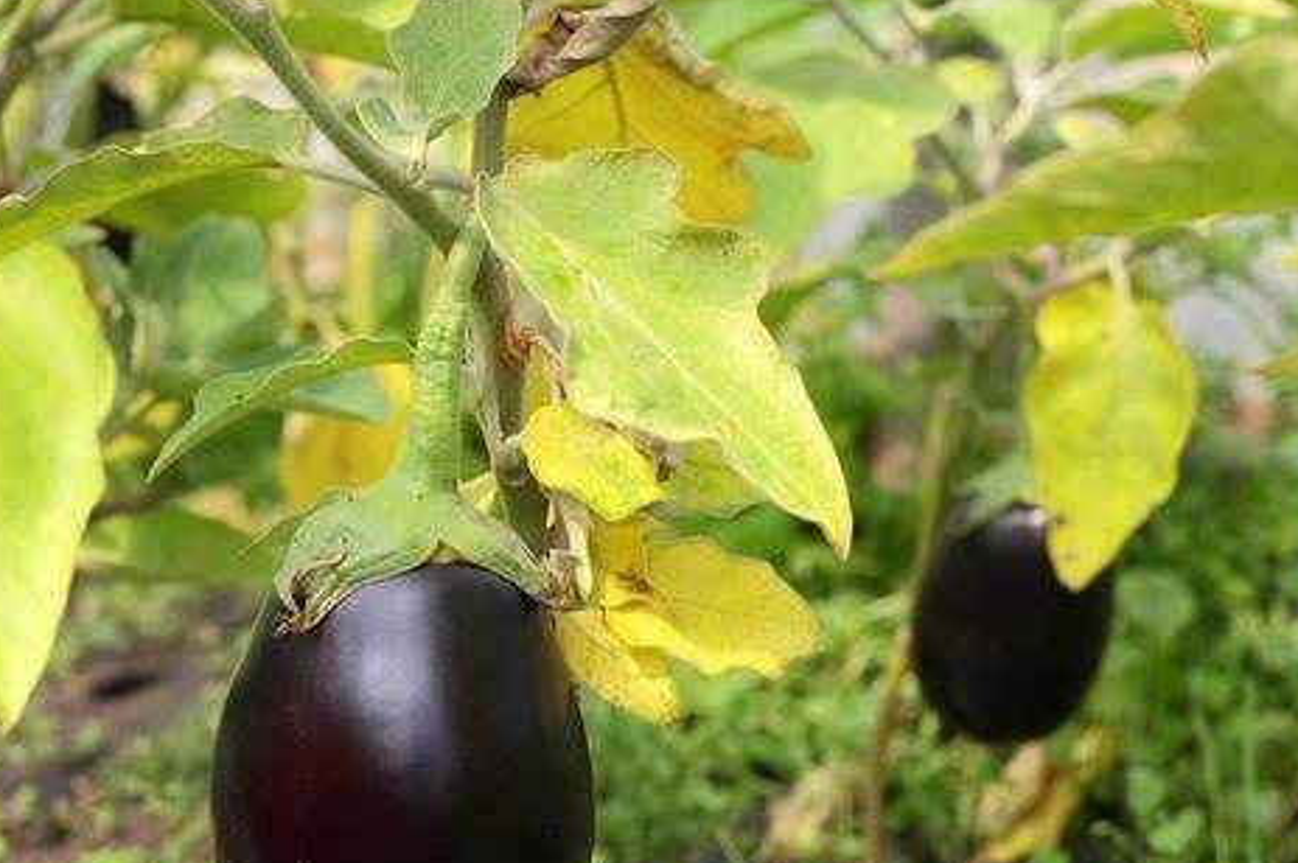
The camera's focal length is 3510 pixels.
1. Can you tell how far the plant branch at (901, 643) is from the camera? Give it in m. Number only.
1.61
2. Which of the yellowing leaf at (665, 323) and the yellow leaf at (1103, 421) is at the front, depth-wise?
yellowing leaf
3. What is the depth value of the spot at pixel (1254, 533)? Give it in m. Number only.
2.02
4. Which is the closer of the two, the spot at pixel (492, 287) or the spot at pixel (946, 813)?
spot at pixel (492, 287)
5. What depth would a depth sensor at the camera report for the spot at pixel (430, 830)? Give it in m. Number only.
1.05
